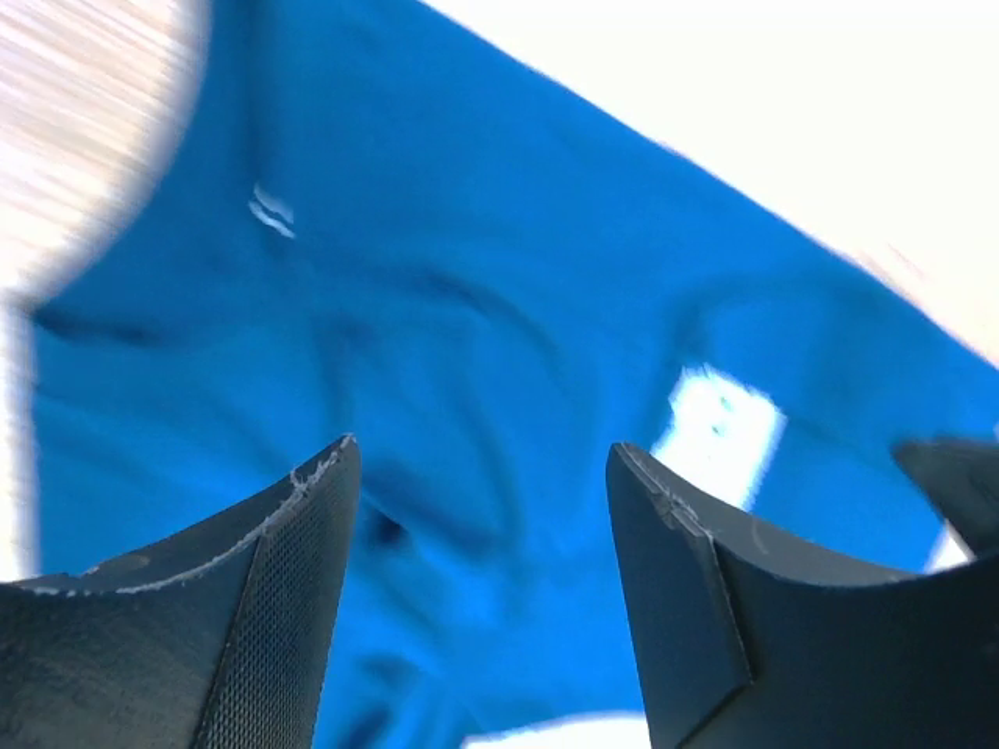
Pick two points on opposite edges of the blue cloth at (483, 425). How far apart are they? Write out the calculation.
True size: about 29.9 cm
Edges: (323, 697), (650, 144)
Size in pixels = sqrt((650 - 323)^2 + (697 - 144)^2) = 642 px
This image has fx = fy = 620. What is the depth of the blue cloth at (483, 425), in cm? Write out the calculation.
Depth = focal length * true size / size in pixels = 620 * 29.9 / 642 = 28.9 cm
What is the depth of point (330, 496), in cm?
12.0
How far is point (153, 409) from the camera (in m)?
0.22
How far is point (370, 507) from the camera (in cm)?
26.7
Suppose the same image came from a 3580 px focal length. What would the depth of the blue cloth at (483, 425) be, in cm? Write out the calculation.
Depth = focal length * true size / size in pixels = 3580 * 29.9 / 642 = 166.7 cm
